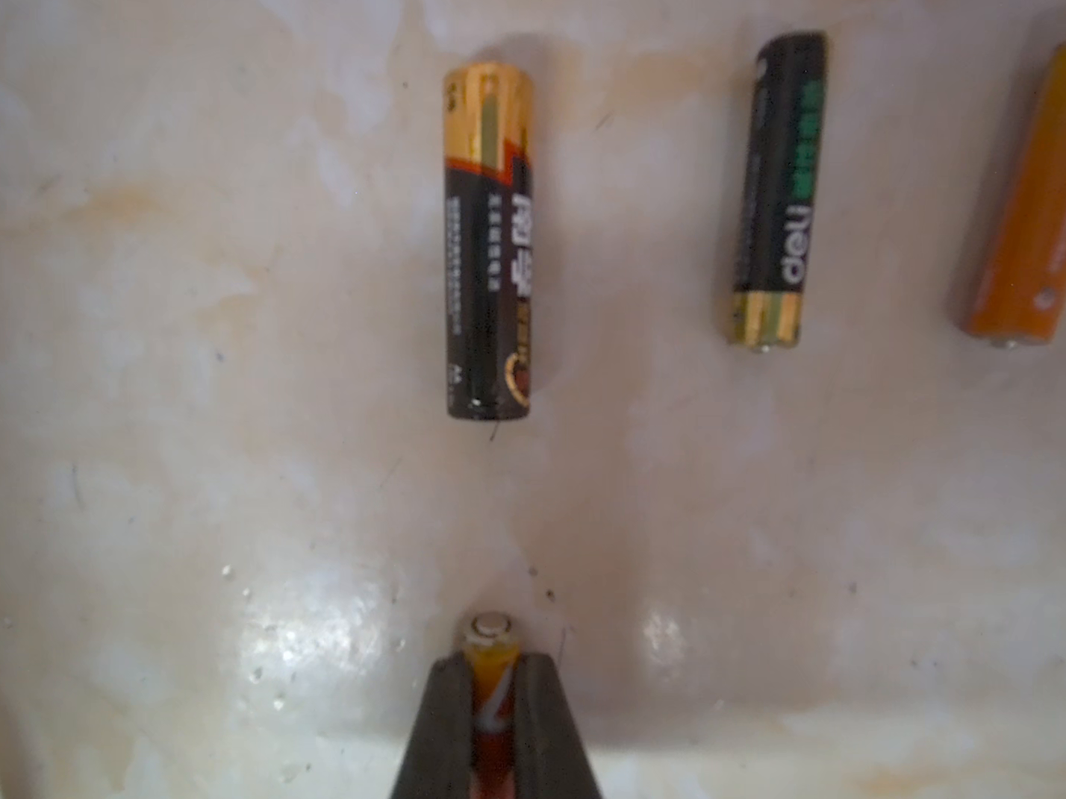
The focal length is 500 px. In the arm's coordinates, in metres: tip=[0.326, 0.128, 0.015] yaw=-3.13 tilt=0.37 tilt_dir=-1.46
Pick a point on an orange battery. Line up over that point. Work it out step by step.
Orange battery: at (490, 704)
Going straight down, the gripper lands at: (490, 700)
Gap right in the image ≈ 0.000 m
Gap up in the image ≈ 0.004 m
Image right, in the arm's axes = (cos(yaw), sin(yaw)) = (cos(-3.13), sin(-3.13)) = (-1.000, -0.012)
Image up, in the arm's axes = (-sin(yaw), cos(yaw)) = (0.012, -1.000)
Move = gap right * image right + gap up * image up = 0.000 * (-1.000, -0.012) + 0.004 * (0.012, -1.000) = (0.000, -0.004) m
Target = tip + move = (0.326, 0.128) + (0.000, -0.004) = (0.326, 0.124) m
Distance to move = sqrt(0.000^2 + (-0.004)^2) = 0.004 m
Lined up before the move (within 0.02 m)? 0.004 < 0.02, so yes
